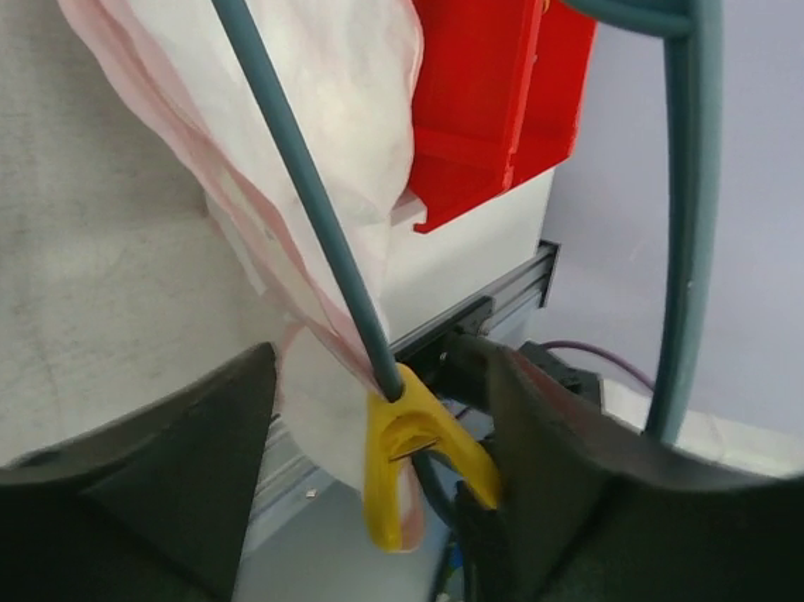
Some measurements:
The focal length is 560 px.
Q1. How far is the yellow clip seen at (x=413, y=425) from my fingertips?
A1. 2.0 cm

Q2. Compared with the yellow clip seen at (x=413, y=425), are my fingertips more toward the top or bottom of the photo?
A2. top

